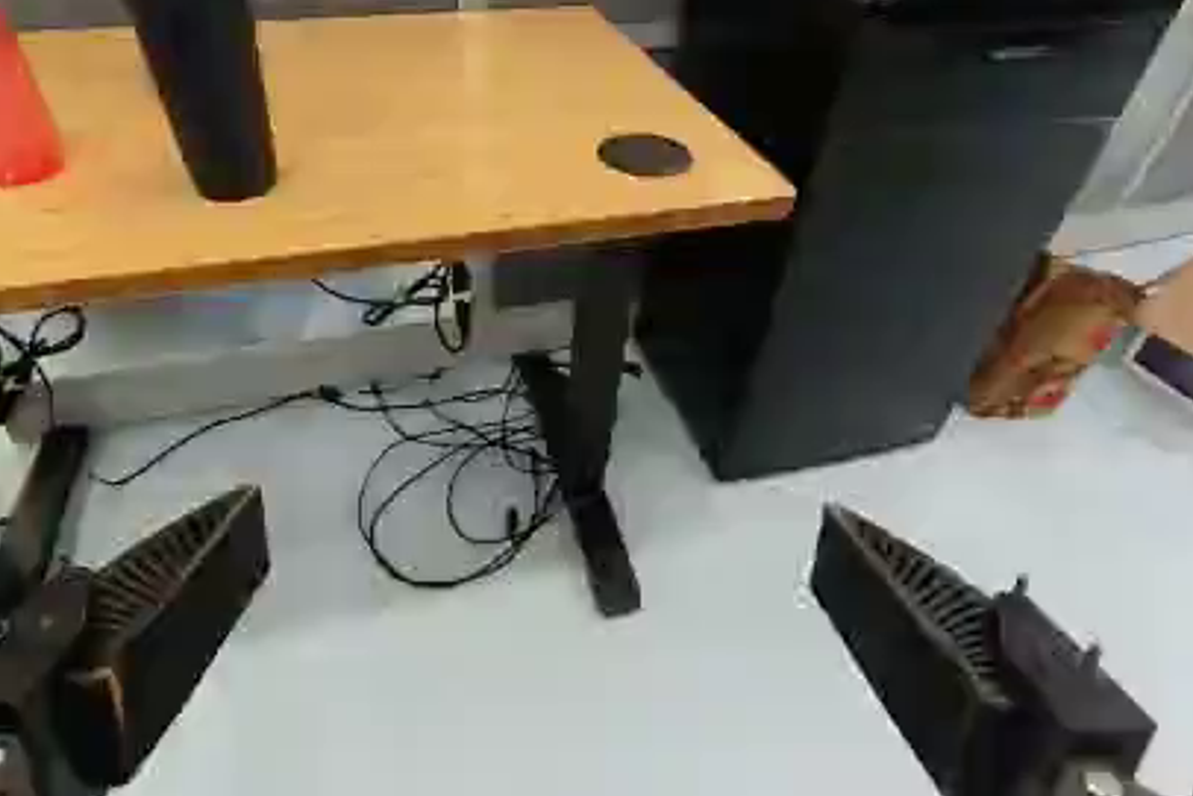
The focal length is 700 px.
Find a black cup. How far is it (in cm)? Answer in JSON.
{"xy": [189, 4], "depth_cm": 48.8}
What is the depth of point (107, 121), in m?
0.71
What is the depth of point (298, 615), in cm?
103.9
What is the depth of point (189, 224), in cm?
56.7
